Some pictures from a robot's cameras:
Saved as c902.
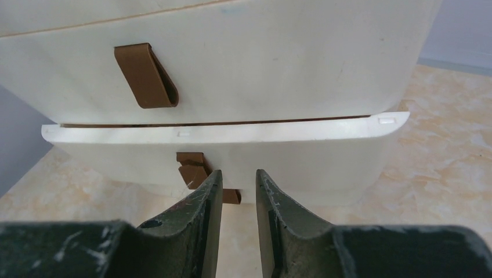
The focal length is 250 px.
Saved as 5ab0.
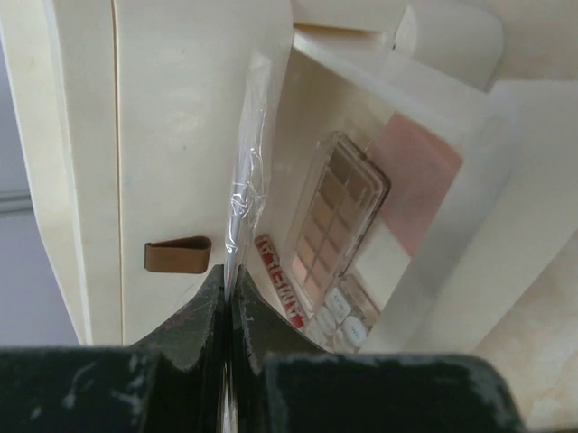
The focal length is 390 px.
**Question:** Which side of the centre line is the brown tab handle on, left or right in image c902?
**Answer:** left

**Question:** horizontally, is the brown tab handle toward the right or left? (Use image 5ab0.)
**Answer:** left

